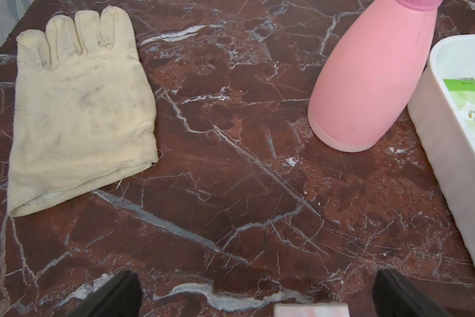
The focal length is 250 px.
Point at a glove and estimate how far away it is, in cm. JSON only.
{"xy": [84, 142], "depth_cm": 24.9}
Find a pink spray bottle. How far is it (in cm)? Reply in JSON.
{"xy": [366, 84], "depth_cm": 19.1}
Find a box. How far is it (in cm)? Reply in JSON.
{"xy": [474, 110], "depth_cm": 24.7}
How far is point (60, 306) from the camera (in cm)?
19.1
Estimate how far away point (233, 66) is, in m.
0.312
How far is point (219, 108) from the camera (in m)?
0.281
